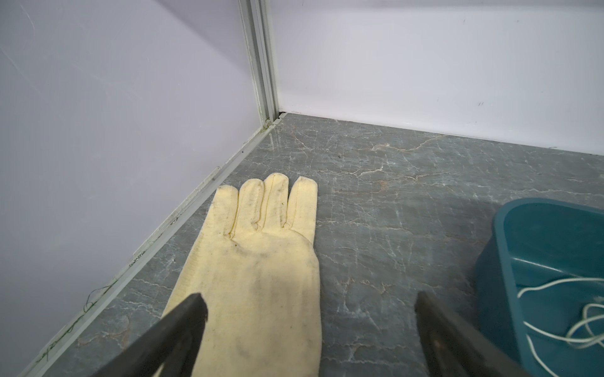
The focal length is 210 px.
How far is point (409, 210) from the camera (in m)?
0.254
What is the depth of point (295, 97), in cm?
46.9
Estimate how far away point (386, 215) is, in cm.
25.1
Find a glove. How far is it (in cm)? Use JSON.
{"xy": [250, 267], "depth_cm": 20.6}
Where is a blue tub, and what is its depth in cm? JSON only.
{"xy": [546, 244], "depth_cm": 18.3}
